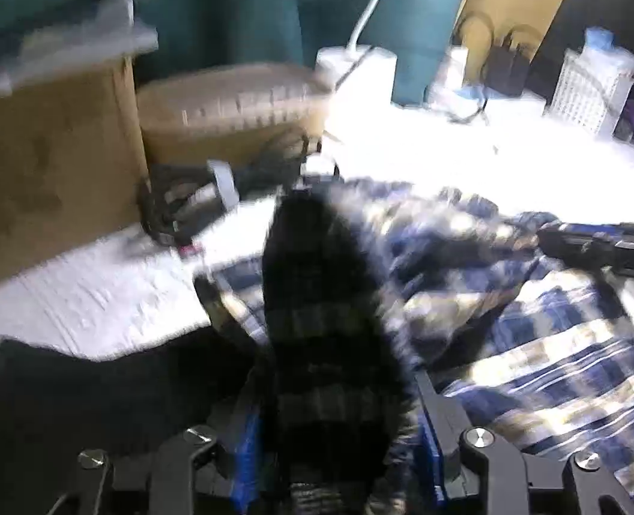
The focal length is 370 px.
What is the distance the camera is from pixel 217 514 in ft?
0.211

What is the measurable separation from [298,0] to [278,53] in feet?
0.191

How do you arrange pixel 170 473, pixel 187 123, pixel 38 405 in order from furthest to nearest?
pixel 187 123 > pixel 38 405 > pixel 170 473

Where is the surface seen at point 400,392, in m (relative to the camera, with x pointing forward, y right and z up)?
(0.095, 0.023, -0.037)

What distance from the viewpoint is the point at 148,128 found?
0.744ft

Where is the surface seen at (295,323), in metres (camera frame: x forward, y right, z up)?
(0.096, -0.006, -0.017)

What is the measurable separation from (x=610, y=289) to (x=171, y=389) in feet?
0.905

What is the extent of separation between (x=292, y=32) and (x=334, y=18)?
0.043 m

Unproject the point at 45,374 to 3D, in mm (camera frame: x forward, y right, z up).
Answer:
(131, -127, -52)

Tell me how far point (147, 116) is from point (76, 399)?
0.197m

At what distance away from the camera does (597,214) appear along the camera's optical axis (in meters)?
0.295

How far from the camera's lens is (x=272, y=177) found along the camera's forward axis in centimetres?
26.4

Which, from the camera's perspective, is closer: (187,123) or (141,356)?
(141,356)

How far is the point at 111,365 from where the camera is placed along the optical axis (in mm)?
151

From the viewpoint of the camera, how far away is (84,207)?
0.669 ft

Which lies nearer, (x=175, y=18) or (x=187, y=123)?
(x=187, y=123)

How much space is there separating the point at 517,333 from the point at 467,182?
0.173 meters

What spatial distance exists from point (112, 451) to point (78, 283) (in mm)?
123

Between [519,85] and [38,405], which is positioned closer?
[38,405]

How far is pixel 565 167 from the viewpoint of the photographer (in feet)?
1.158

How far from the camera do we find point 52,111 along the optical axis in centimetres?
15.0

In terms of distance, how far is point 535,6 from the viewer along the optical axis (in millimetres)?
343

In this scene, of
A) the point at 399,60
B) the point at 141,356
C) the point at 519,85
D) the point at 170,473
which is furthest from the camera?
the point at 519,85
